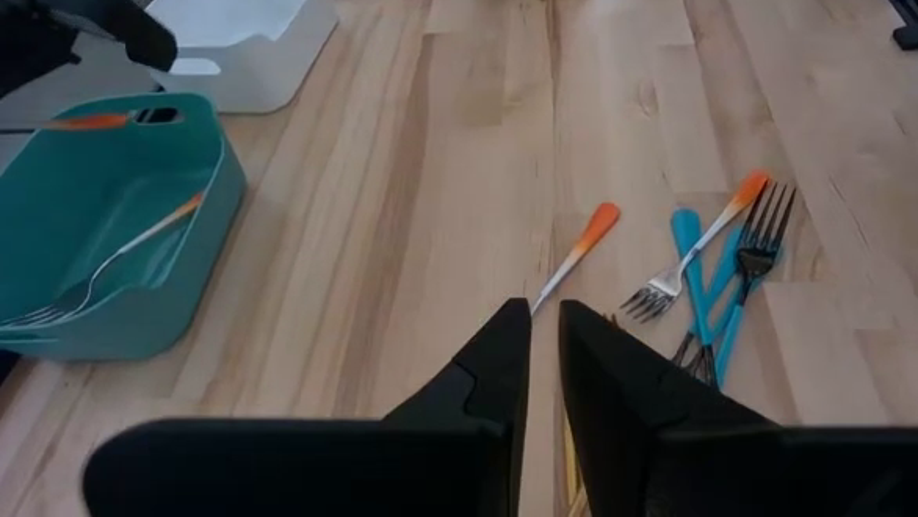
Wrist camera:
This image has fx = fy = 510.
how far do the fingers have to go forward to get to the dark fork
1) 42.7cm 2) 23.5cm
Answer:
2
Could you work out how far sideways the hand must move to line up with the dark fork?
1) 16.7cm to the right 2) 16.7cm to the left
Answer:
1
